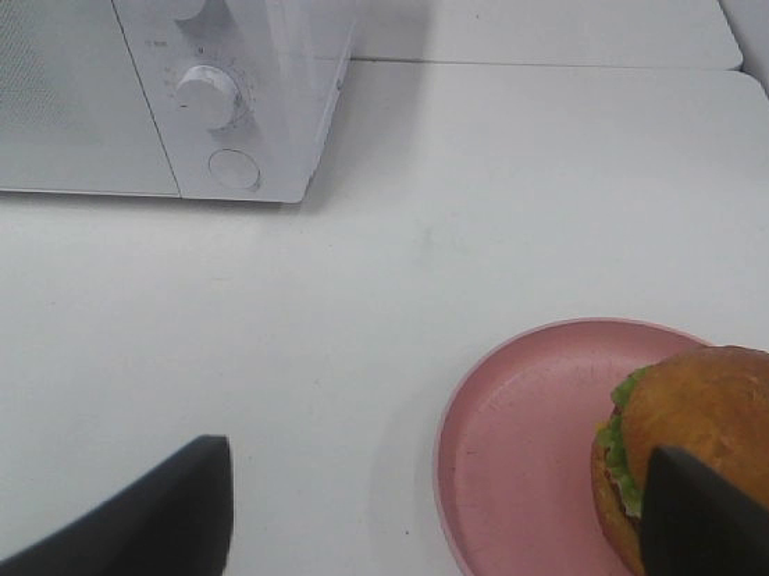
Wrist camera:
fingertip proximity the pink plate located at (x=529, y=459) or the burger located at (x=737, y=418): the burger
